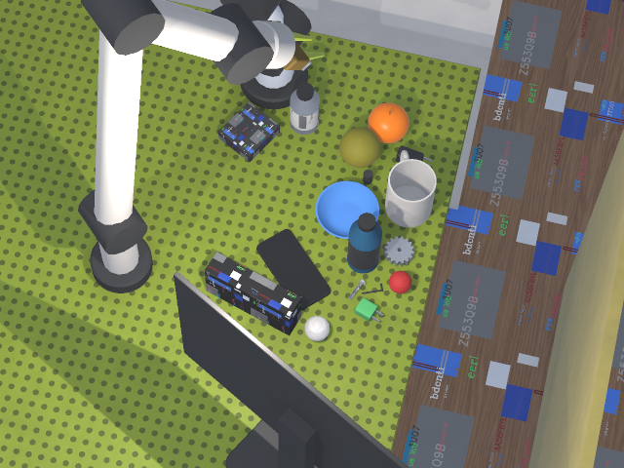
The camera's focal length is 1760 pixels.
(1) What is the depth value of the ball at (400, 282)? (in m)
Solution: 3.00 m
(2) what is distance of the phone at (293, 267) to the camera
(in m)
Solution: 3.04 m
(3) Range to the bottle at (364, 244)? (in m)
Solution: 2.94 m
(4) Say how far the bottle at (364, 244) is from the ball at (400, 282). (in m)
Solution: 0.11 m
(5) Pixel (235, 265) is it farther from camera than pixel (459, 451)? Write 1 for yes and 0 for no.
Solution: 0
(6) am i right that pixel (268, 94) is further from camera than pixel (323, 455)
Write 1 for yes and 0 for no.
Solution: 1
